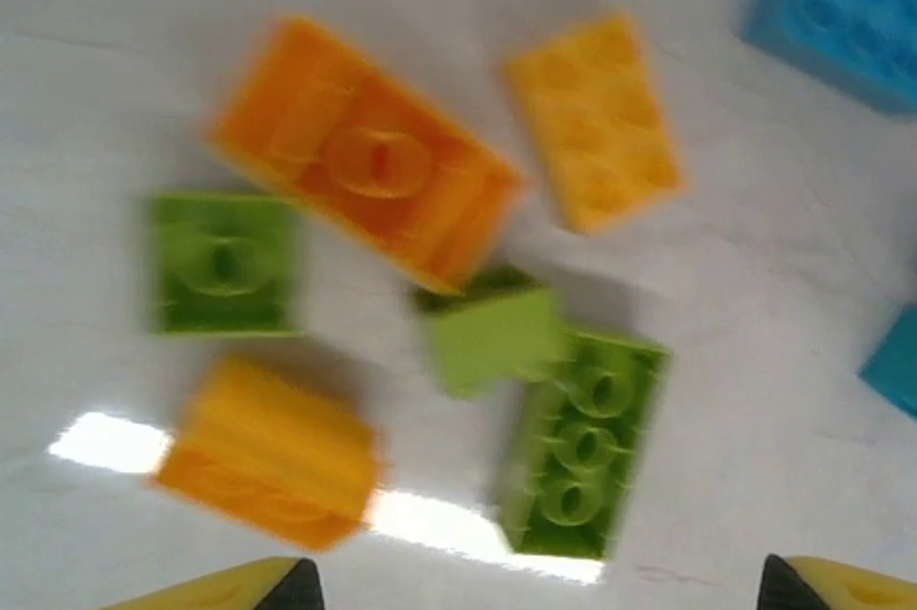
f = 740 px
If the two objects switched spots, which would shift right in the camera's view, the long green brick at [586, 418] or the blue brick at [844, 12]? the long green brick
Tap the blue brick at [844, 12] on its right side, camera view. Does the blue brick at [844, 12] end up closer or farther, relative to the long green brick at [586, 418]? closer
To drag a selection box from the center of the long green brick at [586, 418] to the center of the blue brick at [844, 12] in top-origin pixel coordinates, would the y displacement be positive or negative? negative
